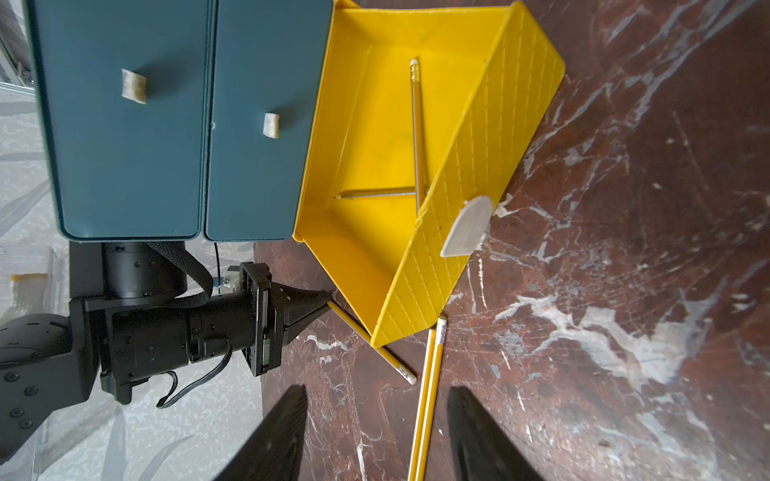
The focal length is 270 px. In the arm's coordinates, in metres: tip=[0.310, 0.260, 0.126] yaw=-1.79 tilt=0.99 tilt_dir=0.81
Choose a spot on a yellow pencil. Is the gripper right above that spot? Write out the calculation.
Yellow pencil: at (333, 304)
Going straight down, the gripper lands at: (531, 328)
Offset right in the image ≈ -0.232 m
Offset up in the image ≈ -0.028 m, after correcting for the viewing angle (in raw pixels, the point is above the landing spot)
Image right, in the arm's axes = (cos(yaw), sin(yaw)) = (cos(-1.79), sin(-1.79)) = (-0.217, -0.976)
Image up, in the arm's axes = (-sin(yaw), cos(yaw)) = (0.976, -0.217)
Move = offset right · image right + offset up · image up = -0.232 · (-0.217, -0.976) + (-0.028) · (0.976, -0.217) = (0.023, 0.233) m
Goal = tip + move = (0.310, 0.260) + (0.023, 0.233) = (0.333, 0.493) m
Length of the move = √(0.023² + 0.233²) = 0.234 m
Lined up (within 0.02 m)? 0.234 ≥ 0.02, so no
